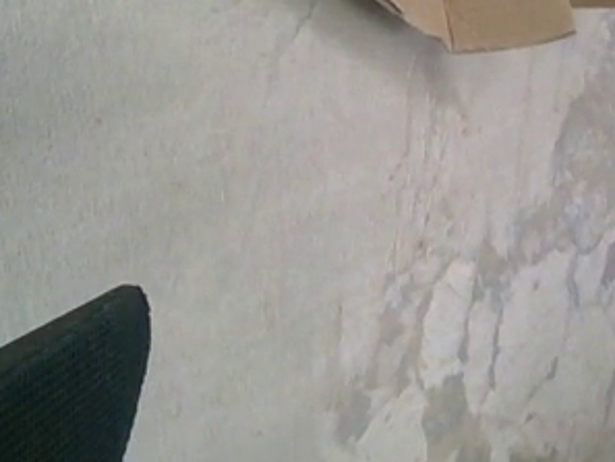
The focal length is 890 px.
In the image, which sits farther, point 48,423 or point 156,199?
point 156,199

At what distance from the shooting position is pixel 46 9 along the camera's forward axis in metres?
0.19

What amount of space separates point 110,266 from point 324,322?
71mm

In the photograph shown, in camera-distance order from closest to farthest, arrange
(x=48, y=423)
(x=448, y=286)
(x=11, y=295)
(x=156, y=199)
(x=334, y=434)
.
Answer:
(x=48, y=423), (x=11, y=295), (x=156, y=199), (x=334, y=434), (x=448, y=286)

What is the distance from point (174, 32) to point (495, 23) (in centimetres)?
10.2

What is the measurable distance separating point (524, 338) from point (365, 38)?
136 millimetres

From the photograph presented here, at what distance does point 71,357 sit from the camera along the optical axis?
0.12 meters

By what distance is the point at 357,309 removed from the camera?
265 millimetres

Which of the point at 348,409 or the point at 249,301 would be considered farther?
the point at 348,409

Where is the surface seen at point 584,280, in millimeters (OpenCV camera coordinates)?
(117, 21, 364)

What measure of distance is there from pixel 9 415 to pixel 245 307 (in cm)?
13.1

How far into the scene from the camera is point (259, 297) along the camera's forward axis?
0.24 m

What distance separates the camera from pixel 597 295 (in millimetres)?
373

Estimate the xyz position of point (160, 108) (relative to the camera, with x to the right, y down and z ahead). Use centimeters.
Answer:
(-3.3, -2.9, 21.4)

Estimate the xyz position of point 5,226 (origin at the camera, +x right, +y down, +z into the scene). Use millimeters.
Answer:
(-59, -1, 190)

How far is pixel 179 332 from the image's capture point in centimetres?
22.1

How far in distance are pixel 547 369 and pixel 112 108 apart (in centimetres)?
21.1

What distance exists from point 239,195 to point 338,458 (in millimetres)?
85

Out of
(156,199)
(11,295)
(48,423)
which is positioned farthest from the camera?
(156,199)

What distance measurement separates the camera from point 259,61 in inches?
9.20

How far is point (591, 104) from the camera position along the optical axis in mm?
362

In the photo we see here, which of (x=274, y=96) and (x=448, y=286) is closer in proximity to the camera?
(x=274, y=96)

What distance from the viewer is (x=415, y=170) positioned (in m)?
0.28
